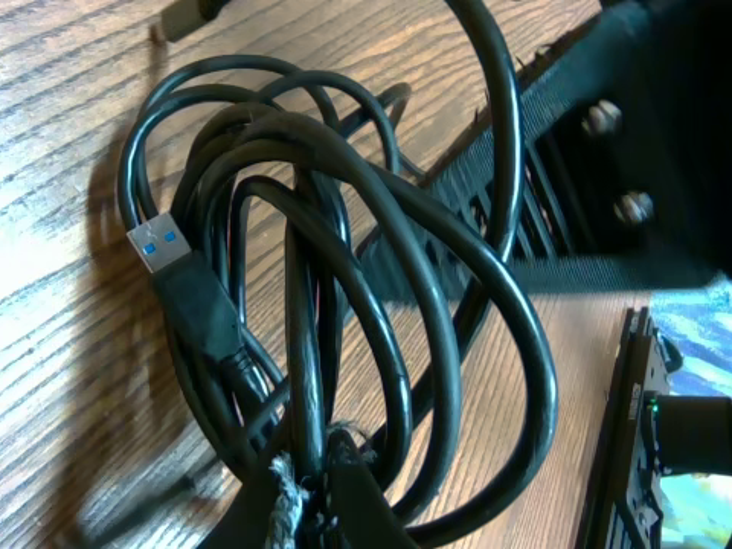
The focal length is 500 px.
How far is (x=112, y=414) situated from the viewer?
0.137m

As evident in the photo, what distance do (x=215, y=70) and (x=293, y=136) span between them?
0.348 feet

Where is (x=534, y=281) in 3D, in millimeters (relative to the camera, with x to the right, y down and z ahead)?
(39, 2, 120)

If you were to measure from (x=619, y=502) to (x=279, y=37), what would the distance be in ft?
1.304

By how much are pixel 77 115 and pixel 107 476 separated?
0.348ft

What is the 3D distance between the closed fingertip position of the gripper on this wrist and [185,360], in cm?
5.7

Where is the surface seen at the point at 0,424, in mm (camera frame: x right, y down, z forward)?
(-91, 38, 115)

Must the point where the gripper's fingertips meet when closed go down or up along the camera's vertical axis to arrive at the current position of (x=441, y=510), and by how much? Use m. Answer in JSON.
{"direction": "down", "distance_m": 0.085}

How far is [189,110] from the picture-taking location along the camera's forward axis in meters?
0.171

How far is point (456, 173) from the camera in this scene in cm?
11.5

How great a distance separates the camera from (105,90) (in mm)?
149

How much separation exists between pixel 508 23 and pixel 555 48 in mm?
354

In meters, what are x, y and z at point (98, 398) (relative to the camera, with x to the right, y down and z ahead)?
(-0.076, 0.035, 0.135)

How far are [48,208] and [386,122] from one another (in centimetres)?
14.1

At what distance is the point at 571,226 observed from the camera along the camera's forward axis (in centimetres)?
12.0

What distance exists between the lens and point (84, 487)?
0.128 metres

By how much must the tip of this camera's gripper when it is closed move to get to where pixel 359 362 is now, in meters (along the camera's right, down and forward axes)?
(0.006, 0.005, 0.127)

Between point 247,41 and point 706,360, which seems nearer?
point 247,41

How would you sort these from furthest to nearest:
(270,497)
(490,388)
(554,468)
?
(554,468)
(490,388)
(270,497)

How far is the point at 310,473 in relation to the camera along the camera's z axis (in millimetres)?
80

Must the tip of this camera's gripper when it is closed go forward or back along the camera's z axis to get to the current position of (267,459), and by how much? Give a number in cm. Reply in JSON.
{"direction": "back", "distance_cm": 1.9}

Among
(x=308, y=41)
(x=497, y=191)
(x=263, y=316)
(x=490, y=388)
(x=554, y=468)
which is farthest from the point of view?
(x=554, y=468)

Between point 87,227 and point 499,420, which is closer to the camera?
point 87,227

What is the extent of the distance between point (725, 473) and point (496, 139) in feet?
1.394

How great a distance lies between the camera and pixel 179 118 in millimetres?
168

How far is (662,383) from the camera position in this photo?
20.11 inches

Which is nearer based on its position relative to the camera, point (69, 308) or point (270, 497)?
point (270, 497)
